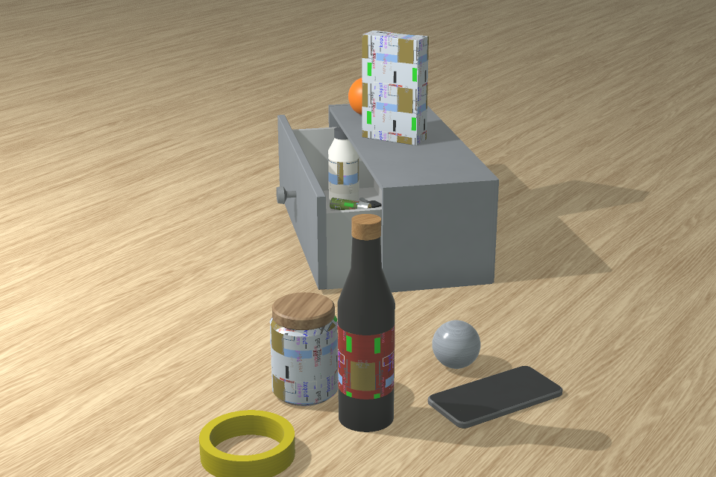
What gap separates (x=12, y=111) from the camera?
235.6cm

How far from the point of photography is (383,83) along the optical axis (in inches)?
63.47

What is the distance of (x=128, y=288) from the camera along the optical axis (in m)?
1.524

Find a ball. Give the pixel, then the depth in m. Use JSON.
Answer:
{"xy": [456, 344], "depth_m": 1.279}

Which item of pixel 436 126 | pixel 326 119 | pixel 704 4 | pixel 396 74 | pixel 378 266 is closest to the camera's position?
pixel 378 266

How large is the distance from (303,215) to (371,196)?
26.6 centimetres

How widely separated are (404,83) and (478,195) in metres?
0.222

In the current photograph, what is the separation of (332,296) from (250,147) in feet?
2.251

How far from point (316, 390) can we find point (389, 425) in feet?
0.296

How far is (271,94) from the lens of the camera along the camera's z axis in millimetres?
2484

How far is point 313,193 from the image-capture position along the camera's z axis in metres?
1.474

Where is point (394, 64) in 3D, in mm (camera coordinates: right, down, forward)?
(53, -249, 1594)

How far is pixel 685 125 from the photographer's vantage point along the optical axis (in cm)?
225.0

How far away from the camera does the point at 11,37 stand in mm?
3051

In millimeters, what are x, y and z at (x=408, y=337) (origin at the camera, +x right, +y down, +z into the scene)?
(63, 123, 1387)

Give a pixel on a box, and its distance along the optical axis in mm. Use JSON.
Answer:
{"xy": [394, 86], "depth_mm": 1606}

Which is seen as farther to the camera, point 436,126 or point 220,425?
point 436,126

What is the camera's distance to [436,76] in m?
2.636

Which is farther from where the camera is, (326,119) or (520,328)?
(326,119)
